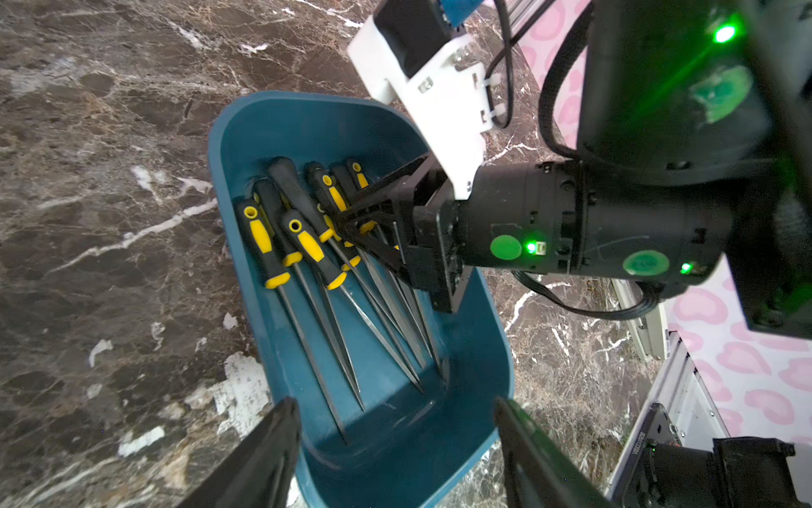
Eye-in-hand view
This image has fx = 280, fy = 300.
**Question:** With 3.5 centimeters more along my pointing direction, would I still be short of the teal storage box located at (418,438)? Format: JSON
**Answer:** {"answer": true}

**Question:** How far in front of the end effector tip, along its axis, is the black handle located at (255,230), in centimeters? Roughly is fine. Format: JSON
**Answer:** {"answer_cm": 12}

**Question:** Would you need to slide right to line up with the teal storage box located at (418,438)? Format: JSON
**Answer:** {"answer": true}

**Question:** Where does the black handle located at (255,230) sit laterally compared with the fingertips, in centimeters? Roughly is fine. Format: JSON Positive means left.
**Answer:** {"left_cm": 10}

